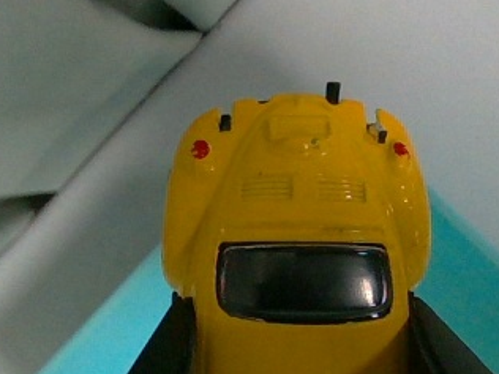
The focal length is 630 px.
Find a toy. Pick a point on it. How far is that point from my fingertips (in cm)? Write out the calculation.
Where the fingertips would meet: at (285, 306), depth ≈ 10.2 cm
Toy: at (294, 308), depth ≈ 8.8 cm
Ahead = object depth - fingertip depth = 8.8 - 10.2 = -1.4 cm
Right of the fingertips ≈ 0.0 cm
Down from the fingertips ≈ -0.2 cm
Distance = sqrt(ahead^2 + right^2 + down^2) = sqrt((-1.4)^2 + 0.0^2 + (-0.2)^2) = 1.4 cm
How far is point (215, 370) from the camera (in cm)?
8.8
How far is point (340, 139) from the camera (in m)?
0.101
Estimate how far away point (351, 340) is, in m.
0.087
